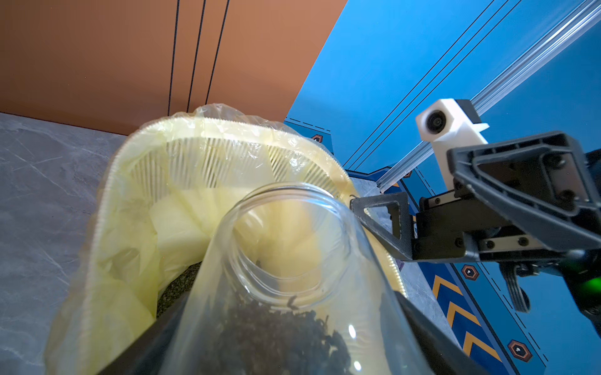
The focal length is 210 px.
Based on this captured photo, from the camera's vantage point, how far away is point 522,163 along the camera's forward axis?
132 mm

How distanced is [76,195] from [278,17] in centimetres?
48.4

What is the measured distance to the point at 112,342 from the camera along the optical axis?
0.106m

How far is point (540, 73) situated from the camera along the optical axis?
58.9 cm

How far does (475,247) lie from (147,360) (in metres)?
0.219

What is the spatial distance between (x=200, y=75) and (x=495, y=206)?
513 millimetres

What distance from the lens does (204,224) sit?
323 millimetres

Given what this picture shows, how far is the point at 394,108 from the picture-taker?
64.8 cm

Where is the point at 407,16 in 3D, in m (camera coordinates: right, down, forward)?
(0.245, -0.338, 0.451)

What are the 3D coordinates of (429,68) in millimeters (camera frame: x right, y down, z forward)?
(366, -293, 565)

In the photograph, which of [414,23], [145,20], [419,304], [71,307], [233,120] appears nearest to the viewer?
[71,307]

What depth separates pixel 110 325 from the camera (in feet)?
0.358

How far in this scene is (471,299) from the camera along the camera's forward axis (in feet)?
2.189

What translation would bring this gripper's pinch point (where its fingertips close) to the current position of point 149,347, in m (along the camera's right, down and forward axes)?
(-0.045, -0.003, -0.031)

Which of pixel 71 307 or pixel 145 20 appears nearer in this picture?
pixel 71 307

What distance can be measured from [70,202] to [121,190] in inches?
13.60

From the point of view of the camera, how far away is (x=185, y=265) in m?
0.363

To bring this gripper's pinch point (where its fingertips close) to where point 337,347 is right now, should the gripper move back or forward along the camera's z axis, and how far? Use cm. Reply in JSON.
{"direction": "back", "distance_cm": 2.6}

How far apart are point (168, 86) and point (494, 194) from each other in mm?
544

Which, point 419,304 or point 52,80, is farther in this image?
point 419,304

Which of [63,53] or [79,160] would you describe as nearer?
[63,53]

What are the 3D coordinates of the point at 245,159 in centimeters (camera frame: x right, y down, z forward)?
(-6.1, -2.9, 26.5)

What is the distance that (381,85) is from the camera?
0.570 m

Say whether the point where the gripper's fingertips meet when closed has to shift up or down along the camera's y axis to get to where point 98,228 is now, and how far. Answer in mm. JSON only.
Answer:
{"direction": "up", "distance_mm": 26}

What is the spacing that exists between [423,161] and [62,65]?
3.450 feet

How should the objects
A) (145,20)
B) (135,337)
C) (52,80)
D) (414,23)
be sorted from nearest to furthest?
(135,337)
(145,20)
(52,80)
(414,23)

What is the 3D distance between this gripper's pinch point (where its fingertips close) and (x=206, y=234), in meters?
0.290
